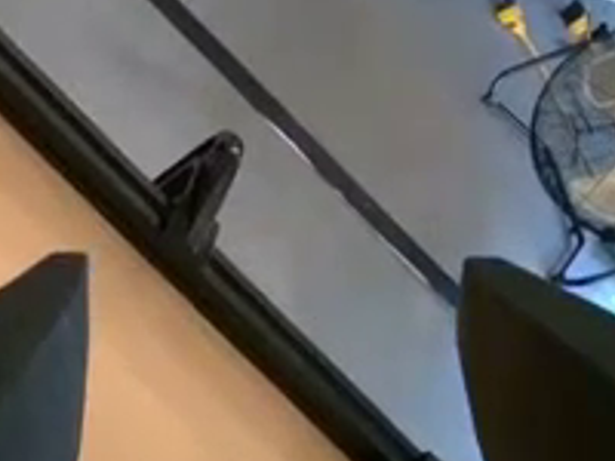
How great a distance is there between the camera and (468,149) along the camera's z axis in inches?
100.11

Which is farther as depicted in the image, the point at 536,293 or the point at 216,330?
the point at 216,330

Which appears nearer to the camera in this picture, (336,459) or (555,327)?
(555,327)

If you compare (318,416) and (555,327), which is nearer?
(555,327)

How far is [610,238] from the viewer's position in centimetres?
251.2

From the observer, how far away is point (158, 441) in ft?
1.419

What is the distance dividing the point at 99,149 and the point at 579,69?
7.401ft

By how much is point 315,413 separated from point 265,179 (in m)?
1.441

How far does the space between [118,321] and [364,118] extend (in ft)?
6.093

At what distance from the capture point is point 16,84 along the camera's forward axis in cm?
43.6

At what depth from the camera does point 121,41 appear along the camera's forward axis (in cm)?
179.7

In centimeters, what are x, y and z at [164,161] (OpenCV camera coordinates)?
(-25.5, -12.3, 174.8)

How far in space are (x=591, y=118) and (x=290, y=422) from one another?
2197 mm

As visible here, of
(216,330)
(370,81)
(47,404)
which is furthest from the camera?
(370,81)

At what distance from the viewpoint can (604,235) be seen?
8.264ft

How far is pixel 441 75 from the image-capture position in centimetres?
260.1

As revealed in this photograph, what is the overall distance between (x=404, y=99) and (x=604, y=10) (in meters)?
1.446

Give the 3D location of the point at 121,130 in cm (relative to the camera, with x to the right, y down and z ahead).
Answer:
(-32.5, -17.4, 170.5)

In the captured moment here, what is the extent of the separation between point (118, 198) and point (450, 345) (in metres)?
1.738

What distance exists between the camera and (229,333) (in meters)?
0.481

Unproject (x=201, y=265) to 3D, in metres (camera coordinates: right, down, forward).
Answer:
(-0.050, 0.016, 0.464)

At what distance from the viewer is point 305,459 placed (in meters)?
0.489

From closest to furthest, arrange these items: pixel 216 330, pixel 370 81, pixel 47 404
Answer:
pixel 47 404
pixel 216 330
pixel 370 81
